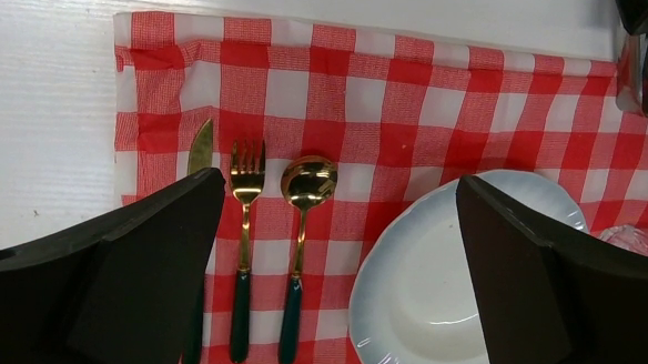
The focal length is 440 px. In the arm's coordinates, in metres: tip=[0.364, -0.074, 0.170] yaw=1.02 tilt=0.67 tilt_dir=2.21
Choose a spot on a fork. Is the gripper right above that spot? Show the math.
Fork: pixel (245, 171)
Going straight down, the gripper lands at: (283, 100)
Error right in the image ≈ -0.025 m
Error up in the image ≈ -0.048 m
Image right, in the arm's axes = (cos(yaw), sin(yaw)) = (cos(1.02), sin(1.02)) = (0.523, 0.852)
Image up, in the arm's axes = (-sin(yaw), cos(yaw)) = (-0.852, 0.523)
Move = error right * image right + error up * image up = -0.025 * (0.523, 0.852) + (-0.048) * (-0.852, 0.523) = (0.028, -0.046) m
Goal = tip + move = (0.364, -0.074) + (0.028, -0.046) = (0.392, -0.120) m
Length of the move = sqrt(0.028^2 + (-0.046)^2) = 0.054 m
Lined up (within 0.02 m)? 0.054 >= 0.02, so no
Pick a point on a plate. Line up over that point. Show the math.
Plate: pixel (415, 324)
Going straight down, the gripper lands at: (283, 100)
Error right in the image ≈ 0.103 m
Error up in the image ≈ -0.196 m
Image right, in the arm's axes = (cos(yaw), sin(yaw)) = (cos(1.02), sin(1.02)) = (0.523, 0.852)
Image up, in the arm's axes = (-sin(yaw), cos(yaw)) = (-0.852, 0.523)
Move = error right * image right + error up * image up = 0.103 * (0.523, 0.852) + (-0.196) * (-0.852, 0.523) = (0.221, -0.015) m
Goal = tip + move = (0.364, -0.074) + (0.221, -0.015) = (0.585, -0.089) m
Length of the move = sqrt(0.221^2 + (-0.015)^2) = 0.222 m
Lined up to begin with (within 0.02 m)? 0.222 >= 0.02, so no
